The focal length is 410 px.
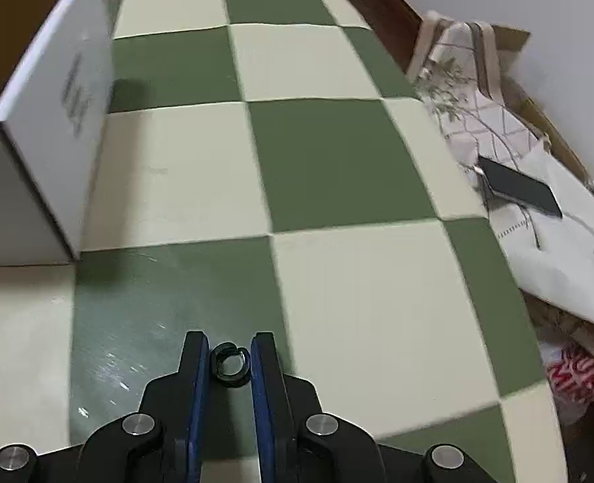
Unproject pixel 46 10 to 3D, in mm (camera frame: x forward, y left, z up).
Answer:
(151, 119, 116)

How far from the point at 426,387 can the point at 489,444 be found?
0.035 metres

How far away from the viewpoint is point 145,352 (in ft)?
0.415

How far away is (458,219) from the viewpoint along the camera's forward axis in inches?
6.95

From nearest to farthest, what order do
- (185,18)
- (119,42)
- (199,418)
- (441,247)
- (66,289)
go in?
1. (199,418)
2. (66,289)
3. (441,247)
4. (119,42)
5. (185,18)

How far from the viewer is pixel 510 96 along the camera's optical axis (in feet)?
2.279

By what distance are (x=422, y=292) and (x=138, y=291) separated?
10.7cm

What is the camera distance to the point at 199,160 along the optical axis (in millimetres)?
174

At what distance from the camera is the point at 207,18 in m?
0.243

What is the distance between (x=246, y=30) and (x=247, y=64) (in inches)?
1.60

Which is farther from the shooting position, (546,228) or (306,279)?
(546,228)

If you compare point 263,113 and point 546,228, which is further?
point 546,228

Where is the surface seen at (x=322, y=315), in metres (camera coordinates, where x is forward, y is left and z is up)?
(0.143, -0.009, -0.026)

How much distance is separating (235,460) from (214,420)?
1.5 cm

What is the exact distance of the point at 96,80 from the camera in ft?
0.530

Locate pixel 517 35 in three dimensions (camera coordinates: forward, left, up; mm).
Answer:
(611, -423, 370)

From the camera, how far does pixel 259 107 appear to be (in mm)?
197

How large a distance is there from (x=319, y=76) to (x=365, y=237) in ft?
0.348

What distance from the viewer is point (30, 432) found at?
4.09 inches

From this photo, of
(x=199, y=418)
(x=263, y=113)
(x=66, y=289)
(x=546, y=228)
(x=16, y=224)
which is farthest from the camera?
(x=546, y=228)

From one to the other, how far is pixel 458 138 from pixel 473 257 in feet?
1.530

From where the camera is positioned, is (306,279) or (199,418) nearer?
(199,418)

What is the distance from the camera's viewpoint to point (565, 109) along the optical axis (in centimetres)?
64.2
